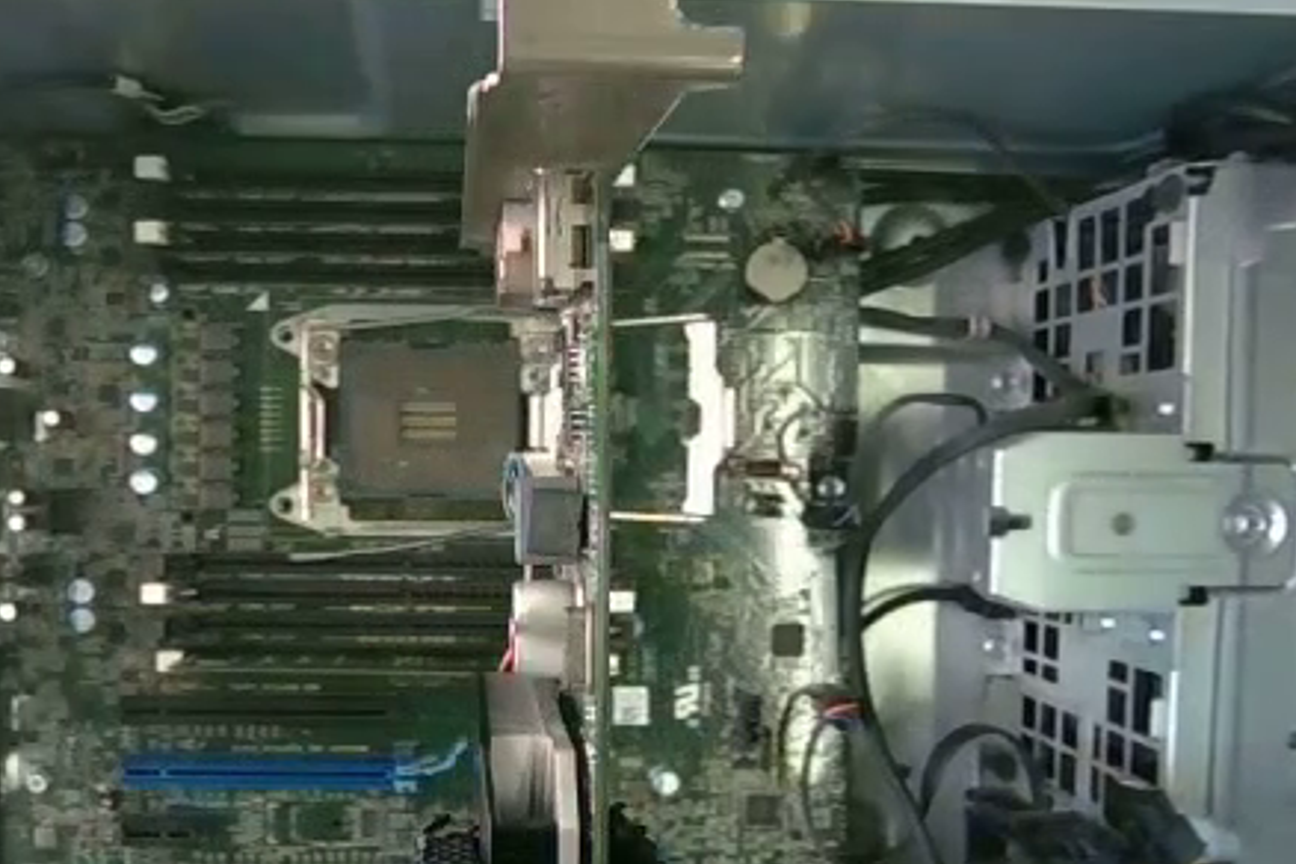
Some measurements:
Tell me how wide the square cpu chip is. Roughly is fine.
0.06 m
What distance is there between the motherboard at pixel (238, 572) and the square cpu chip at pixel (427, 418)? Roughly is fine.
0.08 m
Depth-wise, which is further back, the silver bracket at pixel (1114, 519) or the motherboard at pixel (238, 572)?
the motherboard
